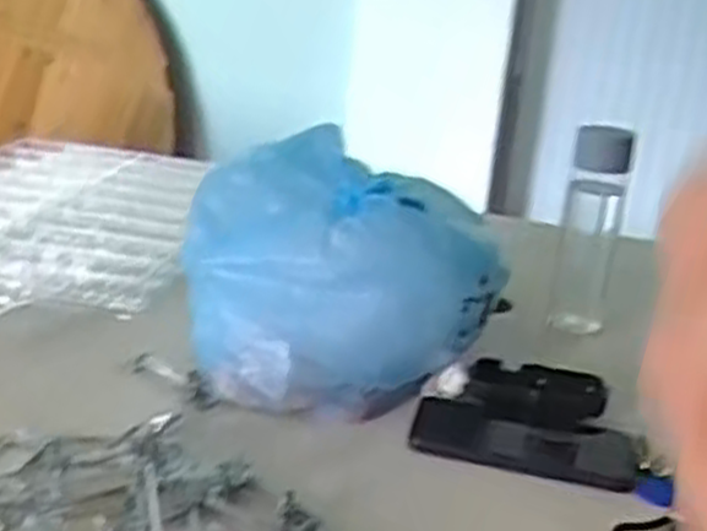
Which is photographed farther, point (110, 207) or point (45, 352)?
point (110, 207)

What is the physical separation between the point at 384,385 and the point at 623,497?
201 millimetres

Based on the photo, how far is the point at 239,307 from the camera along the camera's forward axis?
75.9 centimetres

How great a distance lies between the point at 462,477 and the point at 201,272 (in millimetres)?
272

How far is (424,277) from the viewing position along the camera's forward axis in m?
0.770

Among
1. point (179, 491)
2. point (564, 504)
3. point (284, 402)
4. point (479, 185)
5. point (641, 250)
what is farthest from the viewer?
point (479, 185)

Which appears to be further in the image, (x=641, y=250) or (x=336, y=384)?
(x=641, y=250)

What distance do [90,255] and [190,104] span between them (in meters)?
1.581

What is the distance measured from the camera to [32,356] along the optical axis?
784 millimetres

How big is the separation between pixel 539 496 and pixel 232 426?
0.232m

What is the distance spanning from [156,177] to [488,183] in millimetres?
1937

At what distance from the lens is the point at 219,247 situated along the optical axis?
80.2 cm

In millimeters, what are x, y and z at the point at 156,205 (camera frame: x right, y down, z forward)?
(-208, -63, 1015)

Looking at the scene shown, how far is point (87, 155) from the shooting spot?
113.5 cm

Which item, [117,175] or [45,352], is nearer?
[45,352]

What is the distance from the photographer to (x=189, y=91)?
2.377m

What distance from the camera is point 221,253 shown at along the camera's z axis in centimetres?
79.7

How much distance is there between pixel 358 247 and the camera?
2.443 feet

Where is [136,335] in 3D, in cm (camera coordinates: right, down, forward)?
(-18.5, 6.0, 81.8)

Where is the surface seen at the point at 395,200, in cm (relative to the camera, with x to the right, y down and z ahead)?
(3.5, -5.4, 80.9)

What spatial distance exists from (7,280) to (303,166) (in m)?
0.277

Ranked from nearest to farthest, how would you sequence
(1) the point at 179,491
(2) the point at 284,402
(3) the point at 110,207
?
(1) the point at 179,491
(2) the point at 284,402
(3) the point at 110,207

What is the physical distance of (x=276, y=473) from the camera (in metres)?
0.688
